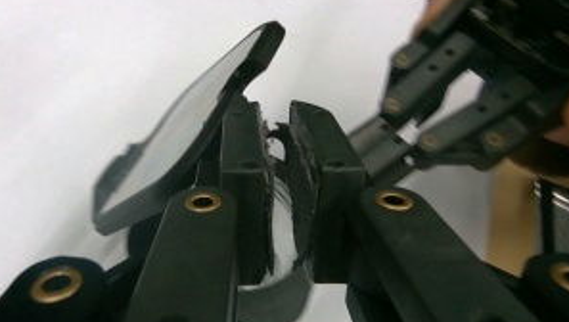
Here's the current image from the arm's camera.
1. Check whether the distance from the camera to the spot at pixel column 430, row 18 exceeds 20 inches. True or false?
false
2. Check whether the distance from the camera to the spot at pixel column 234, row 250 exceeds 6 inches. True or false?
false
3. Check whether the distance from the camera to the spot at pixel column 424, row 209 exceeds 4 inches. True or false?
false
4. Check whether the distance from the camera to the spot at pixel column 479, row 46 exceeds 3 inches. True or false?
true
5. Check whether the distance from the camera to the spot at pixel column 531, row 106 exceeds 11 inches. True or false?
false
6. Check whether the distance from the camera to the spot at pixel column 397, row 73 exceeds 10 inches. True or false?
false
